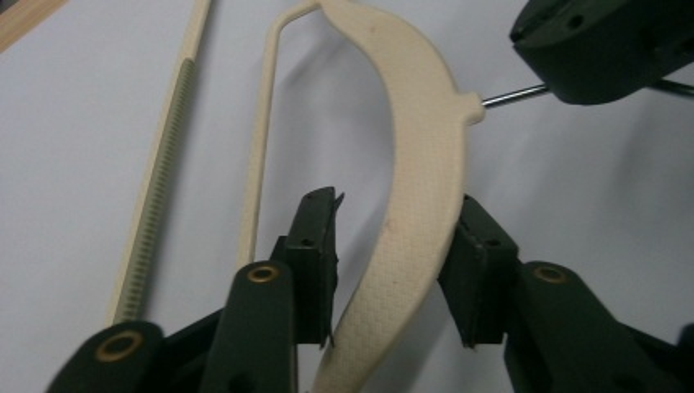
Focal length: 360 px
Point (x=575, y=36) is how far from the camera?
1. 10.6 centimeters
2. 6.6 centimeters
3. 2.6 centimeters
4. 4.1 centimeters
2

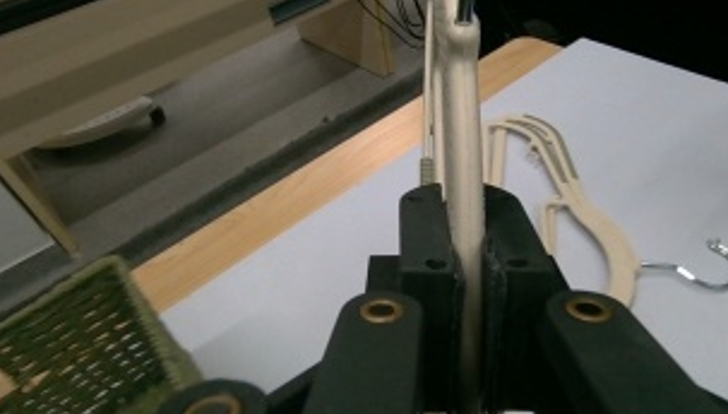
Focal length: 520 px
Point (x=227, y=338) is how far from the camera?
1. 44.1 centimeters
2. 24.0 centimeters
1

